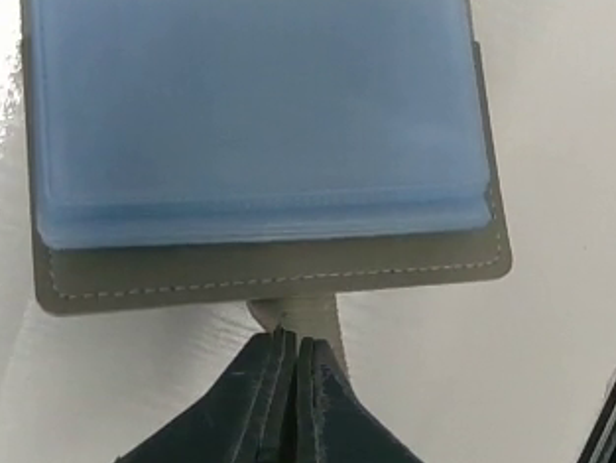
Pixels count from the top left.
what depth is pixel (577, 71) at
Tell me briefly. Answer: The z-distance from the camera to pixel (577, 71) is 20.6cm.
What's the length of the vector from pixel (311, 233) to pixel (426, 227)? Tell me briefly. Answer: The segment joining pixel (311, 233) and pixel (426, 227) has a length of 2.5cm.
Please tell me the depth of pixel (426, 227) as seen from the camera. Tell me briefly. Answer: From the lens, pixel (426, 227) is about 16.6cm away.
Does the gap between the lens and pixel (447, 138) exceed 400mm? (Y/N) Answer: N
